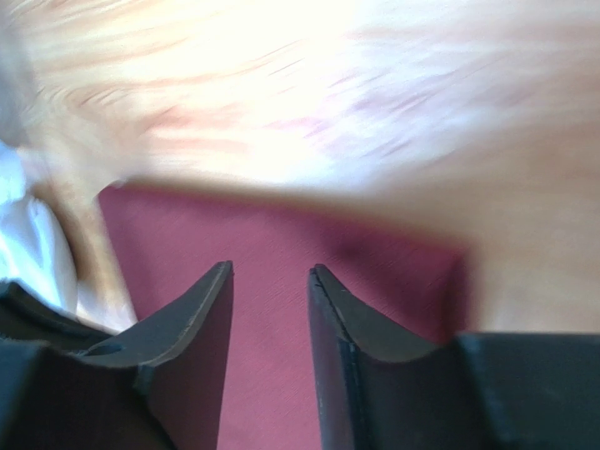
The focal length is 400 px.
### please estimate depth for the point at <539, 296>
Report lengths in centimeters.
13.3 cm

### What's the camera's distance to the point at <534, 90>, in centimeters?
11.3 cm

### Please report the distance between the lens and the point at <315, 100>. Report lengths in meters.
0.159 m

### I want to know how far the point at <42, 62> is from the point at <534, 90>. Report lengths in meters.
0.352 m

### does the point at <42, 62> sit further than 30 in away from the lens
nope

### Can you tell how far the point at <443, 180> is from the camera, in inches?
5.4 in

